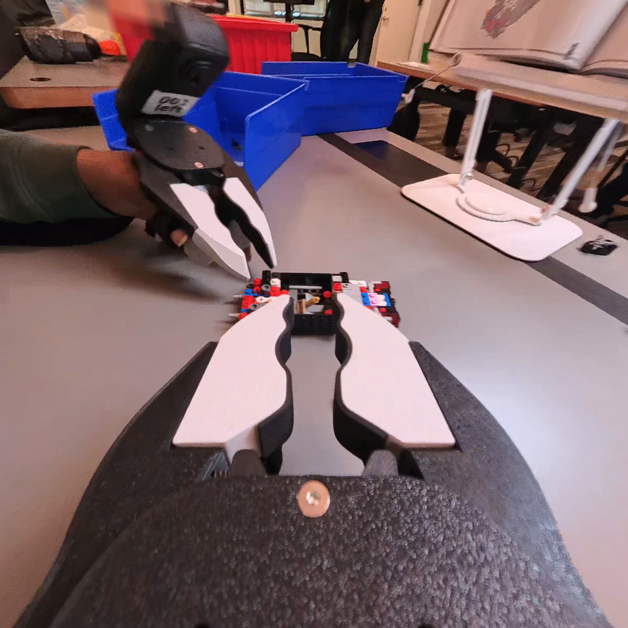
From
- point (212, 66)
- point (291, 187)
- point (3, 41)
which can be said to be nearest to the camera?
point (212, 66)

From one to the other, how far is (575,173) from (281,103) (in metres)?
0.39

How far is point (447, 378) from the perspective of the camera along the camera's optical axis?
0.08 meters

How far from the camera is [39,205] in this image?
0.868ft

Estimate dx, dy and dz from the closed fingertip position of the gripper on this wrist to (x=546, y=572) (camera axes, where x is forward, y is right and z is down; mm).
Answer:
(-100, 39, 51)

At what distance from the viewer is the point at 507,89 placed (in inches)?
11.65

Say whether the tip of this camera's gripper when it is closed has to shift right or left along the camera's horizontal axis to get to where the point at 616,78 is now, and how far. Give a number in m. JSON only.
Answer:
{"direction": "right", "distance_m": 0.259}

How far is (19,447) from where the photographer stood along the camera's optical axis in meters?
0.16

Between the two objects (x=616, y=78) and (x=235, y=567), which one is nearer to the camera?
(x=235, y=567)

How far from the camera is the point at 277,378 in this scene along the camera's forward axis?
80 mm

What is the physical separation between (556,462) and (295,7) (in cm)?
489.3

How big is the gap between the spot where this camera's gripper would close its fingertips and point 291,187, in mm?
340

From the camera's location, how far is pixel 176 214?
0.20 m

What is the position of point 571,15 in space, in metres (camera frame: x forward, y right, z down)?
(0.230, 0.225, -0.260)

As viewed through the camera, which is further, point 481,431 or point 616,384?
point 616,384

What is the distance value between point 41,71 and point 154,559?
0.98 metres

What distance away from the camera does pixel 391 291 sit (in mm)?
275

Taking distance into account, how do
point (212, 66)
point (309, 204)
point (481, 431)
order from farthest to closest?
1. point (309, 204)
2. point (212, 66)
3. point (481, 431)

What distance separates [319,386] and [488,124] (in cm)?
185.5

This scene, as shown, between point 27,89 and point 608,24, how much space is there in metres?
0.84

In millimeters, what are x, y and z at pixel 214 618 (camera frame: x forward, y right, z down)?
(37, -14, 43)

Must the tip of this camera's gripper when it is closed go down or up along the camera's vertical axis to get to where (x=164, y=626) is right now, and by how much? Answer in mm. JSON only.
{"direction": "down", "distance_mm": 51}

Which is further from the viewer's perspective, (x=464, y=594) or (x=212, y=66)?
(x=212, y=66)

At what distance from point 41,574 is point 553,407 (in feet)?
1.07

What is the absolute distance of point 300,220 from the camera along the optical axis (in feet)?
1.17

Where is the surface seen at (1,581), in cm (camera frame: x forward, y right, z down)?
(12.4, -14.8, 12.6)

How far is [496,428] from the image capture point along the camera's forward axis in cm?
6.6
